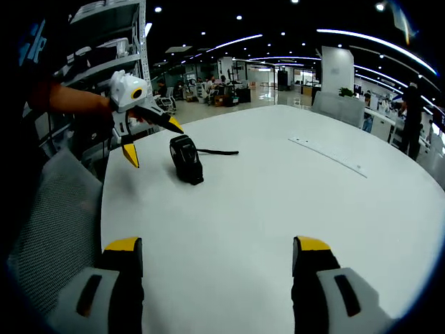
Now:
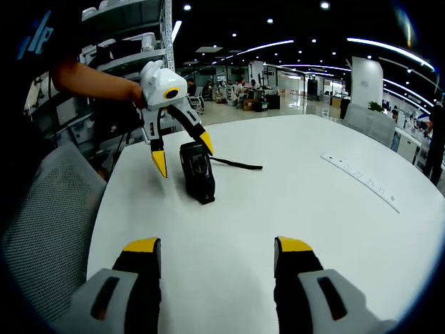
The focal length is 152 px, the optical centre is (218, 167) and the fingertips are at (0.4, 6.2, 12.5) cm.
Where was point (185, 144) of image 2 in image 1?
[173, 138]
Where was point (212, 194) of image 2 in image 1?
[201, 175]
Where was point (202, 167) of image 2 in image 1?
[191, 153]
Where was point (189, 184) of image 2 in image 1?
[180, 171]
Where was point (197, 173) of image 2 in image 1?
[188, 159]
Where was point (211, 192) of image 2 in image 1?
[200, 174]
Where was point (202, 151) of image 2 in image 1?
[190, 142]
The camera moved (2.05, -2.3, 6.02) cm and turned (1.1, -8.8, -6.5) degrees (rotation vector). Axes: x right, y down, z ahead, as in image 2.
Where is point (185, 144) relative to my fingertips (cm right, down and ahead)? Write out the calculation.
Match in image 1: (173, 138)
Lens distortion: too large to triangulate
Depth by eye: about 26.9 cm
Right of the camera = (x - centre x) * depth / focal length = (185 - 218) * 26.9 / 152 = -5.8 cm
Down from the camera = (y - centre y) * depth / focal length = (144 - 167) * 26.9 / 152 = -4.1 cm
Offset = (right, down, depth) - fingertips = (-5.8, -4.1, 26.9) - (0.4, 6.2, 12.5) = (-6.2, -10.3, 14.4) cm
Is that point where the fingertips would close? no
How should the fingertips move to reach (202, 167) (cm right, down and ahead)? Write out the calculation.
Match in image 1: (191, 153)
Lens distortion: too large to triangulate
Depth by eye: about 25.1 cm
Right of the camera = (x - centre x) * depth / focal length = (202 - 218) * 25.1 / 152 = -2.6 cm
Down from the camera = (y - centre y) * depth / focal length = (167 - 167) * 25.1 / 152 = 0.0 cm
Offset = (right, down, depth) - fingertips = (-2.6, 0.0, 25.1) - (0.4, 6.2, 12.5) = (-3.0, -6.2, 12.6) cm
Is that point where the fingertips would close? no
